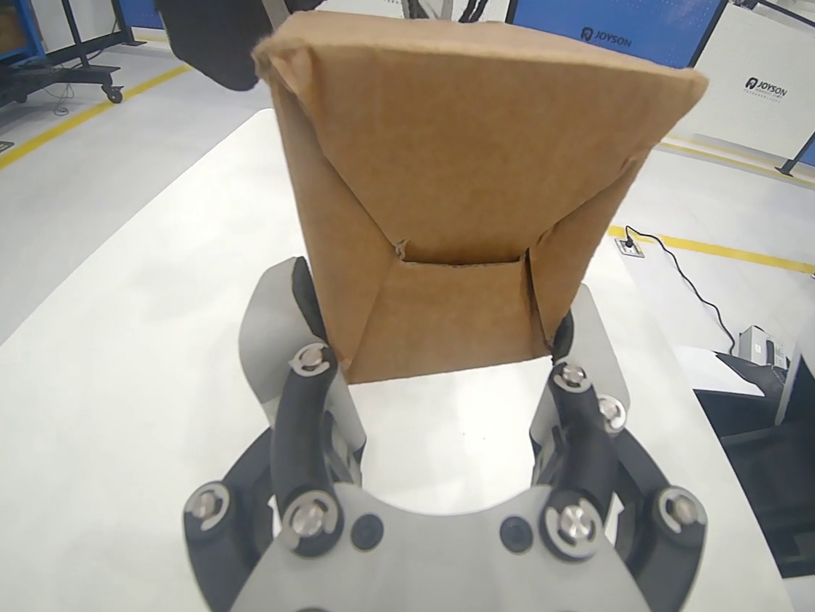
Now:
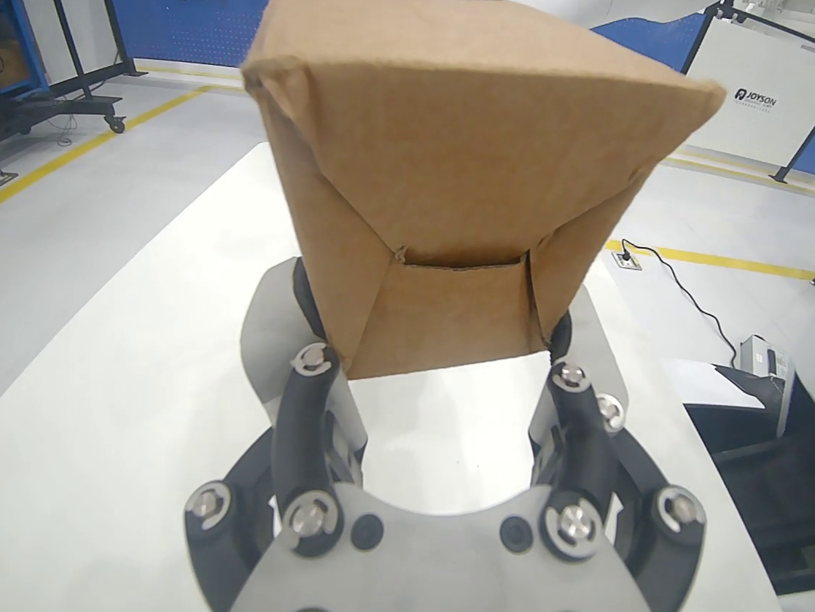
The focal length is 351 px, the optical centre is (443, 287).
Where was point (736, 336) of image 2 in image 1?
[736, 326]
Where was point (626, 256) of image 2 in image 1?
[629, 243]
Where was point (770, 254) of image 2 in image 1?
[772, 246]
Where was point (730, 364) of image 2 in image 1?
[729, 353]
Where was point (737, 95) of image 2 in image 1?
[748, 84]
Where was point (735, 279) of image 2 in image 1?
[736, 270]
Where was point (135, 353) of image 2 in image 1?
[131, 317]
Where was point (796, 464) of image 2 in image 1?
[794, 452]
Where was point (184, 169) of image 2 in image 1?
[182, 141]
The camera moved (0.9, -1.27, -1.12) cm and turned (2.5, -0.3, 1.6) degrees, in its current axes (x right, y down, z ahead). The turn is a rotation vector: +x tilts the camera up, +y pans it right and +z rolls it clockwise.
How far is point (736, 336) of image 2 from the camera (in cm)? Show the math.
Match in image 1: (736, 326)
Lens distortion: too large to triangulate
Depth by eye ≈ 143.4 cm
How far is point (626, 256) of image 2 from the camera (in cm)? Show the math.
Match in image 1: (629, 243)
Lens distortion: small
Corrected for the turn = (629, 243) rotated by (-2.5, 0.3, -1.6) degrees = (629, 253)
Shift in x = 629 - 626 = 3 px, too small to triangulate
Depth by eye ≈ 178.0 cm
